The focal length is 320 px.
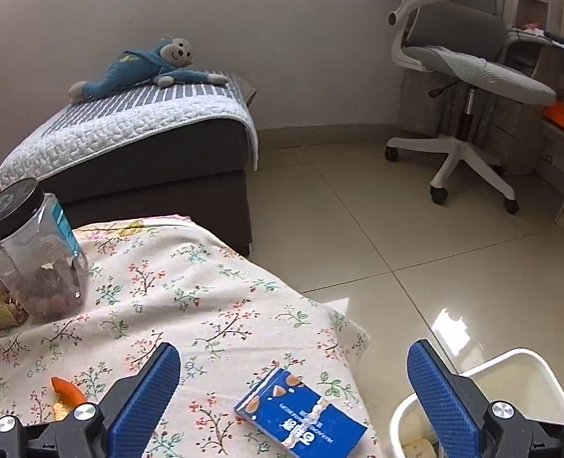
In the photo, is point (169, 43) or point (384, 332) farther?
point (169, 43)

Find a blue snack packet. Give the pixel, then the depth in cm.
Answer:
(301, 421), 21.6 cm

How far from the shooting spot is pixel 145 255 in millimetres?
387

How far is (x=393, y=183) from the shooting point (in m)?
1.060

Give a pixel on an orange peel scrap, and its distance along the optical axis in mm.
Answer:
[65,397], 222 mm

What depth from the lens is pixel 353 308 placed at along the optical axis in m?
0.649

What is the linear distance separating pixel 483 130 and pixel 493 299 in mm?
949

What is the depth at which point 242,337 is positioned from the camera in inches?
11.92

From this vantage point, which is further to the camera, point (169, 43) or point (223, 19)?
point (223, 19)

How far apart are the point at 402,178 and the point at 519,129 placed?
659 millimetres

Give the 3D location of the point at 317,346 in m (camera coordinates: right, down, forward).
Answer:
(0.034, 0.115, 0.293)

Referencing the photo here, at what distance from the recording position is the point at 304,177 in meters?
1.084

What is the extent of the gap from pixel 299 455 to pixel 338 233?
0.683m

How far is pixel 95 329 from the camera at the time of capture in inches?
11.61

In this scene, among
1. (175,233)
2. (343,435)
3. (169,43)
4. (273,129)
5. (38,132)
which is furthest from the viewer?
(273,129)

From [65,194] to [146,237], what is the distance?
0.288 meters

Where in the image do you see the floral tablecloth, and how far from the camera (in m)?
(178,292), 0.332 m

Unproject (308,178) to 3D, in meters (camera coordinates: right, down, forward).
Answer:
(0.090, -0.176, 1.083)

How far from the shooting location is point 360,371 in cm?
53.2

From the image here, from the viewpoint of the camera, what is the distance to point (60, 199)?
525 millimetres
